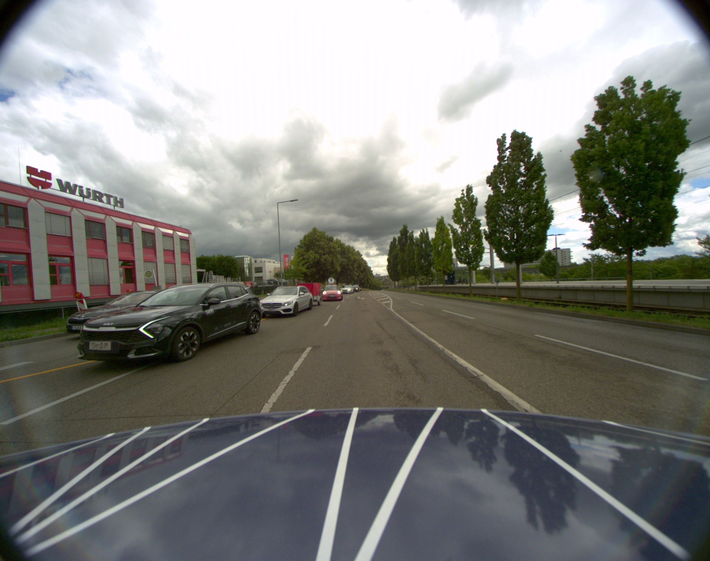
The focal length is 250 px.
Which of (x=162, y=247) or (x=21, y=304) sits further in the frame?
(x=162, y=247)

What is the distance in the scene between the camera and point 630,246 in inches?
322

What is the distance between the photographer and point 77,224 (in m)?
17.7

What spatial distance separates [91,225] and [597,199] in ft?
98.9

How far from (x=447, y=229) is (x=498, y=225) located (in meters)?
10.8

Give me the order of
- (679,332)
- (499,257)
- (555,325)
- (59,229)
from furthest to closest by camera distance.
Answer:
(59,229)
(499,257)
(555,325)
(679,332)

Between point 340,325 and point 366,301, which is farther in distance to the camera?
point 366,301

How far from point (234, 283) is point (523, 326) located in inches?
1431

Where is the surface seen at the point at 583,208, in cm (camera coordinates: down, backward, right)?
(-274, -911, 832)

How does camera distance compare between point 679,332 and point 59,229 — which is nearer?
point 679,332

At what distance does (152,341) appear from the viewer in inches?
182

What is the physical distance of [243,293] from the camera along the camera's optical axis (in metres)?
7.71

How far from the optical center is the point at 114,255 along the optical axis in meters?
20.1

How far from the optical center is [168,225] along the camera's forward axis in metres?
25.9

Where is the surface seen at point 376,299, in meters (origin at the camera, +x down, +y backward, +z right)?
(1.45, -21.91, 1.76)

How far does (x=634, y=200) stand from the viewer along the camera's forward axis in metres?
8.02

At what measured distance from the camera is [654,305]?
12603 millimetres

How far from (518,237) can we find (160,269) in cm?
2981

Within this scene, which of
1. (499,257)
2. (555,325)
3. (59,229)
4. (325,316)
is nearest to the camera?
(555,325)

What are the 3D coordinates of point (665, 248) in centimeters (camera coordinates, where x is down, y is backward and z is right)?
(-114, -825, 1023)

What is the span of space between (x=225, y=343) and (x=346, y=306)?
10.3m

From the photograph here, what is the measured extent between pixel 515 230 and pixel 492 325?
7710 mm

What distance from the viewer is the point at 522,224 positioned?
13606 mm
